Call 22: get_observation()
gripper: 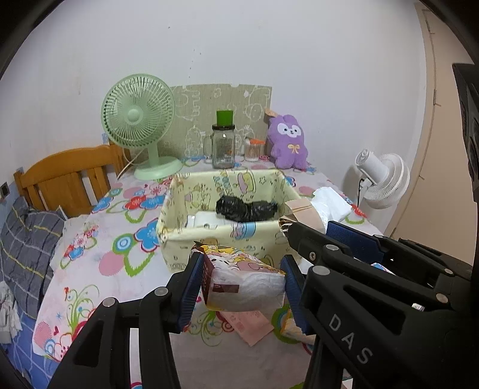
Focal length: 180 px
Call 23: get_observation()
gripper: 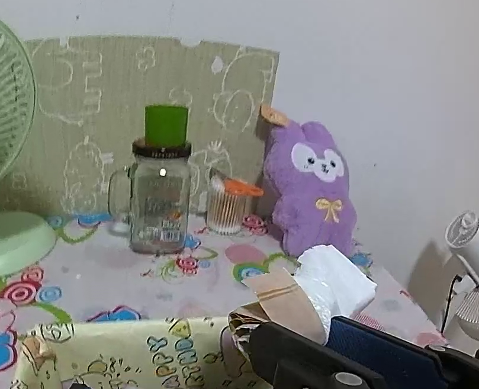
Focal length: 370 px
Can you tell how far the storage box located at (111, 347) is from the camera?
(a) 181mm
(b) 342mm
a
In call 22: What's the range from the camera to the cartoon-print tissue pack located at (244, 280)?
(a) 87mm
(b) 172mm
a
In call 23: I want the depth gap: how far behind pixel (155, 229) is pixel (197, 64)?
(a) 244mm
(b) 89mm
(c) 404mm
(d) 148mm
b
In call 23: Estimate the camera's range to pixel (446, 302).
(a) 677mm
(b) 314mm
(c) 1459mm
a
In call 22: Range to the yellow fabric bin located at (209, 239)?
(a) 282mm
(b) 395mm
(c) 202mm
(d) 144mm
c
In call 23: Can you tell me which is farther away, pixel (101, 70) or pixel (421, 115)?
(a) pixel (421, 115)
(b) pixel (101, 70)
a
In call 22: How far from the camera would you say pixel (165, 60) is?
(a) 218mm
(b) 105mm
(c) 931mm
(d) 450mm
d
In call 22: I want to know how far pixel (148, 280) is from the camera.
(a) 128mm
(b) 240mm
b
